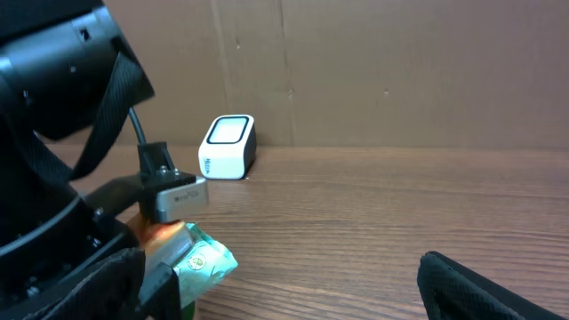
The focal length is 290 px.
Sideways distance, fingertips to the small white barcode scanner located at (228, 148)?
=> Compared with the fingertips, the small white barcode scanner located at (228, 148) sits off to the side by 4 in to the left.
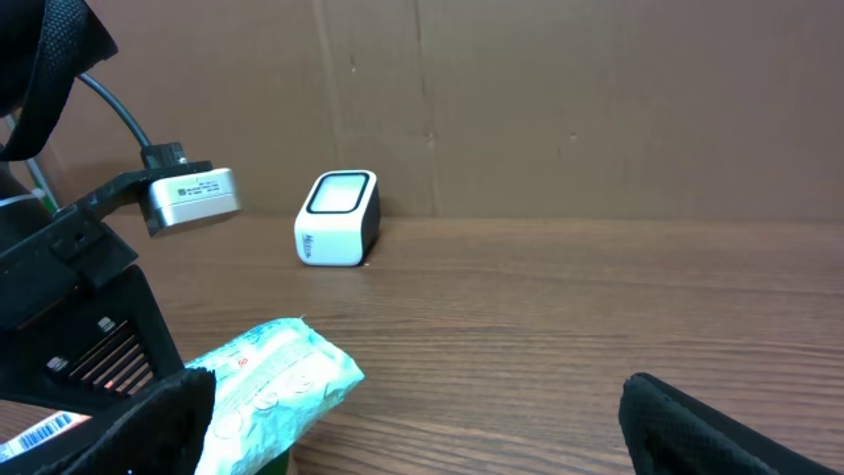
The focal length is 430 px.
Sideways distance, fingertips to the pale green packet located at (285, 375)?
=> Compared with the fingertips, the pale green packet located at (285, 375) sits off to the side by 3 in to the left.
